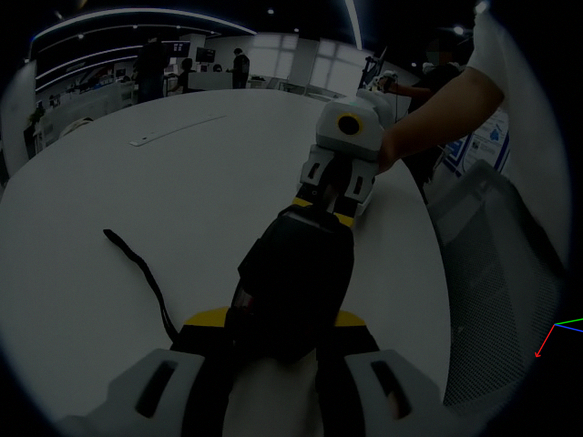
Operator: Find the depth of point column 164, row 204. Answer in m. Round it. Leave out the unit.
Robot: 0.19
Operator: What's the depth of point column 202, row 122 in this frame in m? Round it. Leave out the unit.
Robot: 0.42
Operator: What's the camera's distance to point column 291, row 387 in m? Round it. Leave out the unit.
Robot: 0.09
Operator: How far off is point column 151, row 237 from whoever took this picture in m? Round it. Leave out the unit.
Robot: 0.15
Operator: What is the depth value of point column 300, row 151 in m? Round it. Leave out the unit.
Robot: 0.37
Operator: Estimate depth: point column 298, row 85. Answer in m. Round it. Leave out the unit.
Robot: 4.69
